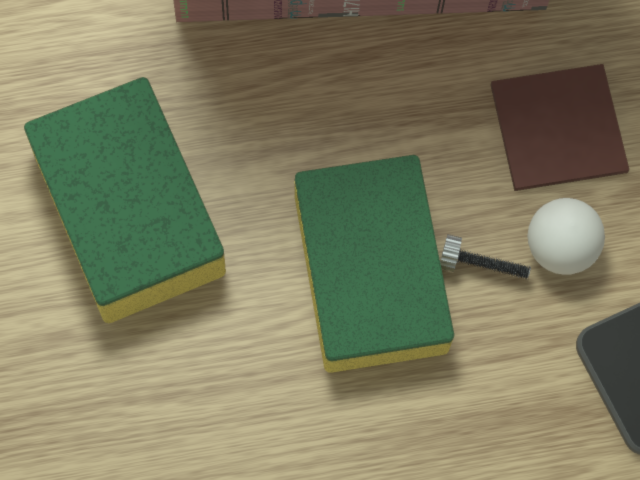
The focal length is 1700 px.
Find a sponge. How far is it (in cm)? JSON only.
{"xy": [372, 263], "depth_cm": 86.6}
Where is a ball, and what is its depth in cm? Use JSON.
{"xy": [566, 236], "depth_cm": 86.5}
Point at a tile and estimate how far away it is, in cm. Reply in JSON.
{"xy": [559, 127], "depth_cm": 92.0}
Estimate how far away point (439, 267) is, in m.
0.867
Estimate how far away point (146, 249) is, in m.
0.856
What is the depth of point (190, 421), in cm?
87.0
